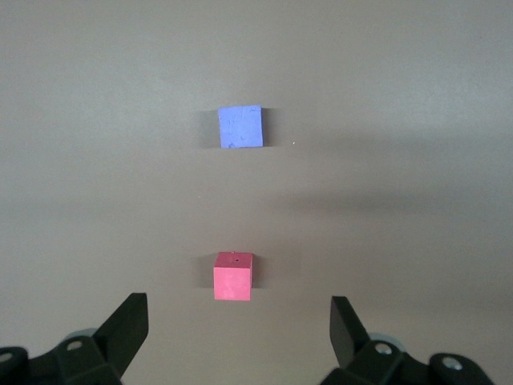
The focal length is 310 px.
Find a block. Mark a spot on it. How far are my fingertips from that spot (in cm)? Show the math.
Where the fingertips would meet: at (239, 313), depth: about 16.4 cm
Block: at (234, 266), depth: about 50.8 cm
Forward = object depth - fingertip depth = 50.8 - 16.4 = 34.4 cm
Right of the fingertips: about -3.0 cm
Down from the fingertips: about 5.3 cm
Straight-line distance = sqrt(forward^2 + right^2 + down^2) = sqrt(34.4^2 + (-3.0)^2 + 5.3^2) = 34.9 cm
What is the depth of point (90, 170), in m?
0.530
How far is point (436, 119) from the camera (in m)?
0.499
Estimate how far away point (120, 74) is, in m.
0.494
